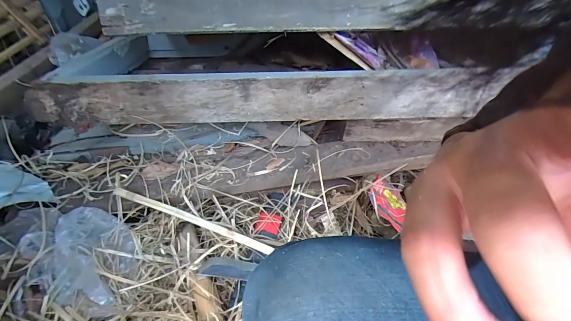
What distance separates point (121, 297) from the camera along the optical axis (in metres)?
0.599

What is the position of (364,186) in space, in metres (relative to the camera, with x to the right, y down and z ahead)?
(0.220, 0.073, 0.810)

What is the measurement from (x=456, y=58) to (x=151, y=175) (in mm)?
1044

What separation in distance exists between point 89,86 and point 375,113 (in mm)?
660

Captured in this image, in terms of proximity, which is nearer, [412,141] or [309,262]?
[309,262]

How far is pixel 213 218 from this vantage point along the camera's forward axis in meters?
0.789

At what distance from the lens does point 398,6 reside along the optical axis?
73.1 centimetres

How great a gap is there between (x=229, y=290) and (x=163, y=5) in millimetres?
656

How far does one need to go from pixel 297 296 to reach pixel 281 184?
564mm

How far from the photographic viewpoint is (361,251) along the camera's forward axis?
25.1cm

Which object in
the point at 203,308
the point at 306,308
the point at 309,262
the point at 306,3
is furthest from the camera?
the point at 306,3

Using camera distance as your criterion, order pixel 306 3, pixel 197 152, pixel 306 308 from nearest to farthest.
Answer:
pixel 306 308 < pixel 306 3 < pixel 197 152

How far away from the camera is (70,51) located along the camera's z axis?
95.3 cm

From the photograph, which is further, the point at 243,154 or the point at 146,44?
the point at 146,44

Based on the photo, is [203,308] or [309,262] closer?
[309,262]

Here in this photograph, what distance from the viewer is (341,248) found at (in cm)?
24.6

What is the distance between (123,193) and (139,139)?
0.205 m

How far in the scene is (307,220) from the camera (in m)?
0.812

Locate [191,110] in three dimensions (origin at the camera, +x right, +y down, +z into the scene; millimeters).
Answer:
(-222, -117, 684)

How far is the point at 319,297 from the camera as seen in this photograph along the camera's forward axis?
8.27 inches

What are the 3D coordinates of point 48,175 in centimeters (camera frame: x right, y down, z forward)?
(-62.2, 3.9, 76.2)

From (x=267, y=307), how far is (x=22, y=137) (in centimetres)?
100.8

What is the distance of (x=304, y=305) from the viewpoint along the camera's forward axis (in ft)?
0.681
